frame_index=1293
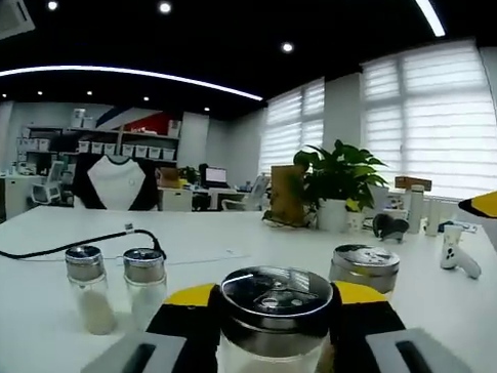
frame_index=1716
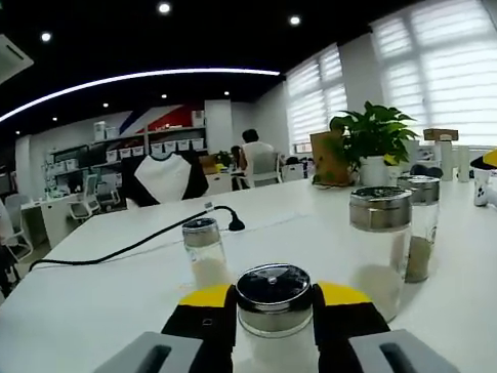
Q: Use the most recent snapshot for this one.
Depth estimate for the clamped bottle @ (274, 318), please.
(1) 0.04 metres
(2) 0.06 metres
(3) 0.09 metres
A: 3
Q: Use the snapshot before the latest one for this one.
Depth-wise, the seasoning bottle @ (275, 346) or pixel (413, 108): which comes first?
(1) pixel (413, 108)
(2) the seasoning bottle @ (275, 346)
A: 2
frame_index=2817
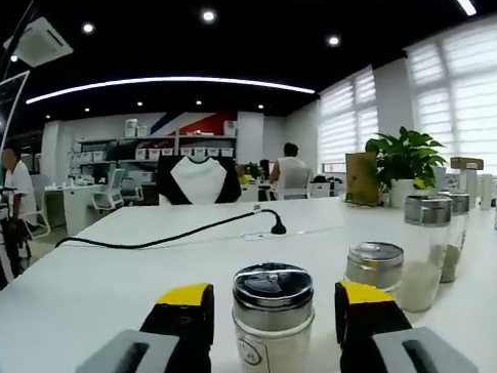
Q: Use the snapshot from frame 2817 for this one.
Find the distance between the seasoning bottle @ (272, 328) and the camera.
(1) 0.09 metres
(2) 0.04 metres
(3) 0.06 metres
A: 1
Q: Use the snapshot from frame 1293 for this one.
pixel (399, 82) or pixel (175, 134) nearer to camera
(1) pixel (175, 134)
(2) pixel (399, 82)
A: 2
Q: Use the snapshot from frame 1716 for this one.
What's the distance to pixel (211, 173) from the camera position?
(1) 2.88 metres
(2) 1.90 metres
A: 1
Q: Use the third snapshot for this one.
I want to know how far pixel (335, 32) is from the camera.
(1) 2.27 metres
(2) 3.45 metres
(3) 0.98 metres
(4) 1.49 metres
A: 1
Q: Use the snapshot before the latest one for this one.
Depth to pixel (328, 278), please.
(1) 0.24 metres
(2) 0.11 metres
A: 1
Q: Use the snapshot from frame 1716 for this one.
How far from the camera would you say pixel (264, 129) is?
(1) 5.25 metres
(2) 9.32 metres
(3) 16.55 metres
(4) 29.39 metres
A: 1
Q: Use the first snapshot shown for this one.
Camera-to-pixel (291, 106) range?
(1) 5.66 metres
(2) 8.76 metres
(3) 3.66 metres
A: 3
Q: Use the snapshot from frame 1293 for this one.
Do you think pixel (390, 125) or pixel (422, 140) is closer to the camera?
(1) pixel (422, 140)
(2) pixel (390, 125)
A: 1
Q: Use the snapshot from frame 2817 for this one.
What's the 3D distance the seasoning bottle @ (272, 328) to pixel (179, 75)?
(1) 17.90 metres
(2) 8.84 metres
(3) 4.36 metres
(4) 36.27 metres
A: 3
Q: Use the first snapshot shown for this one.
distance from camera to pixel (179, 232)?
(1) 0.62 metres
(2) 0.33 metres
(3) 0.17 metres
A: 1
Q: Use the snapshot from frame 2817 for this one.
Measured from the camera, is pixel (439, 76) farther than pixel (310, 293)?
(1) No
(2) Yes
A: 2
